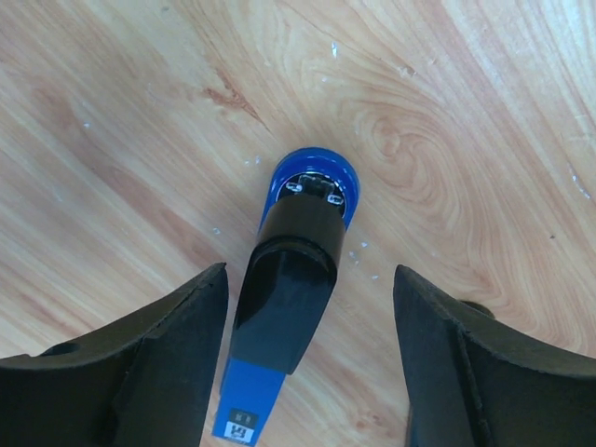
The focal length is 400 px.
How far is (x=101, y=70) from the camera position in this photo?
160mm

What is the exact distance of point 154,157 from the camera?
17.4 cm

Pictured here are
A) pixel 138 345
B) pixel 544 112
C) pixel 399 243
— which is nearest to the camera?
pixel 138 345

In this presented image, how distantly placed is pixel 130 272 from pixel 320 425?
5.56 inches

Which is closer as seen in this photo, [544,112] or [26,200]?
[544,112]

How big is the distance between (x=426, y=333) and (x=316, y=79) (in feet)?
0.324

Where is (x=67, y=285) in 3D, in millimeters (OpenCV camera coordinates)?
(-120, 32, 213)

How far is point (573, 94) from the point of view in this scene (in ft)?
0.463

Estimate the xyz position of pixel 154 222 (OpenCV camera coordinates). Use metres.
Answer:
(-0.066, -0.001, 0.189)

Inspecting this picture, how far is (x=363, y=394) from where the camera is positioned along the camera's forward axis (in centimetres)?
22.3

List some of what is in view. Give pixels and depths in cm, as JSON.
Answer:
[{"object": "stapler", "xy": [292, 270], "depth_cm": 11.9}]

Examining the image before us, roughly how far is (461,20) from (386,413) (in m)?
0.201

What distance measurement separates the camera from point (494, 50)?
0.138 metres

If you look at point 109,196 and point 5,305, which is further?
point 5,305

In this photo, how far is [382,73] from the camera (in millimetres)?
147

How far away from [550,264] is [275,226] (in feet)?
0.423

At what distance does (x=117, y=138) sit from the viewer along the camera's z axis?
0.172m

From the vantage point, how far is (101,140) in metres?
0.173
